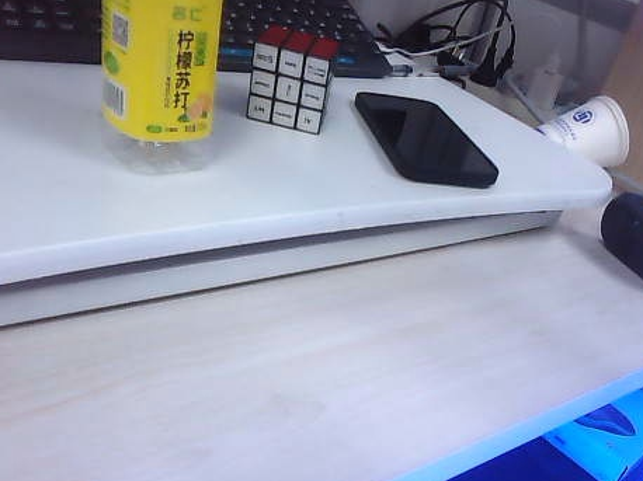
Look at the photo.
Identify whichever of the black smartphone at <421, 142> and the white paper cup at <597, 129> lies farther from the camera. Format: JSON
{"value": "white paper cup"}
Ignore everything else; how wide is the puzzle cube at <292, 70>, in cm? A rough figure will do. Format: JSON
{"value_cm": 6}
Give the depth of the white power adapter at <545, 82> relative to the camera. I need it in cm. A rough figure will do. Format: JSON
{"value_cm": 80}
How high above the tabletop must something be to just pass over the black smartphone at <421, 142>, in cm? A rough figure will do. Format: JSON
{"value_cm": 7}
